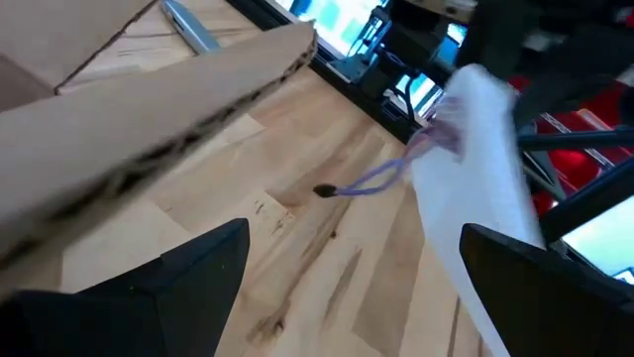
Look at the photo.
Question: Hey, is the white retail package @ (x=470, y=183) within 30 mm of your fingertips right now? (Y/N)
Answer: N

